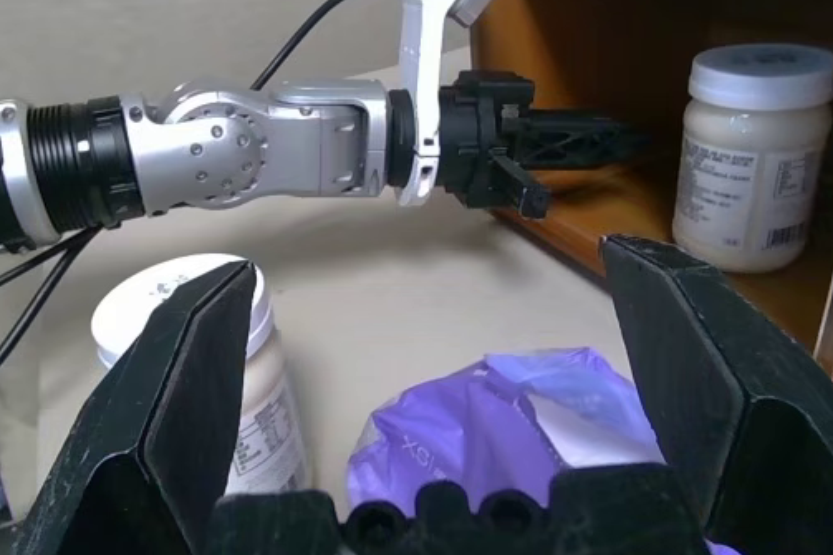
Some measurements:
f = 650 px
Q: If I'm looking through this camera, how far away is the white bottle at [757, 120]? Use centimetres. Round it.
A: approx. 24 centimetres
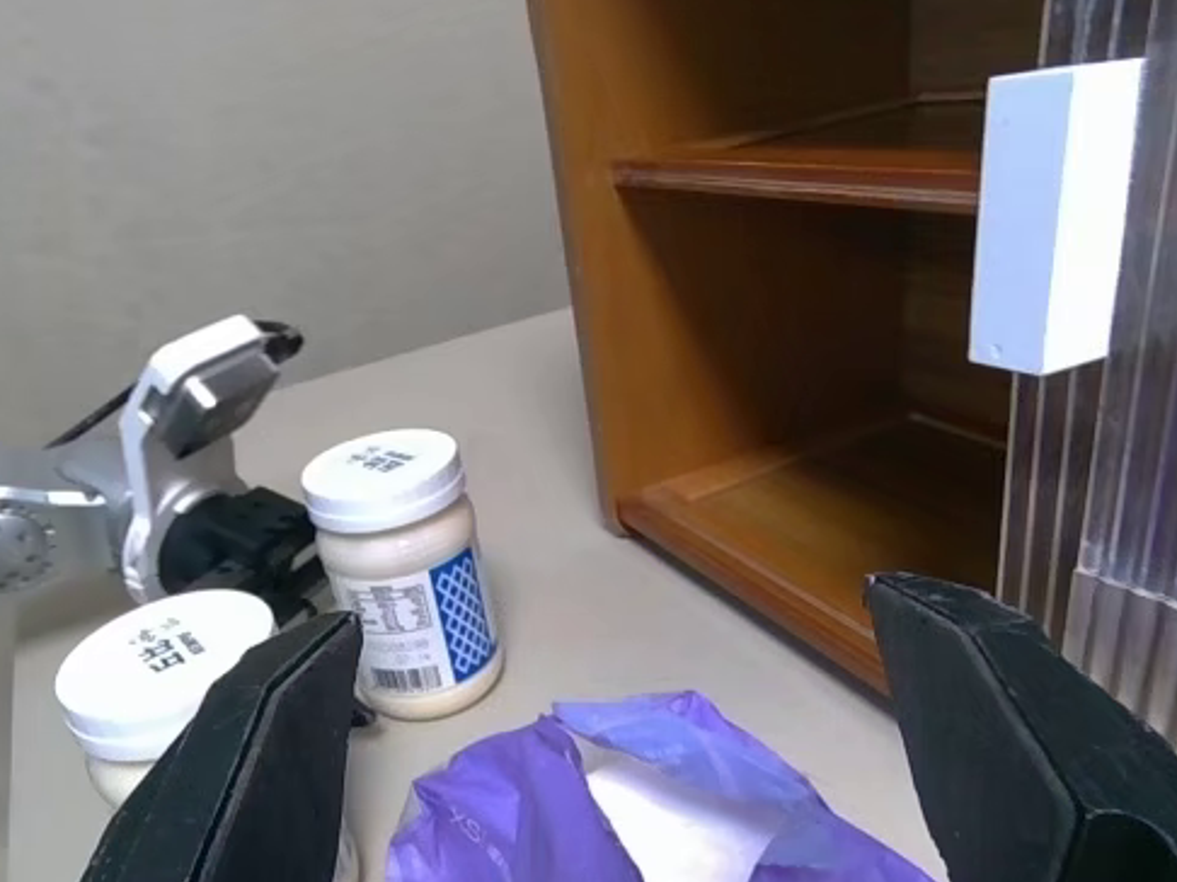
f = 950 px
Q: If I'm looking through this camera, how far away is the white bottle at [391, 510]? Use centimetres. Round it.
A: approx. 30 centimetres
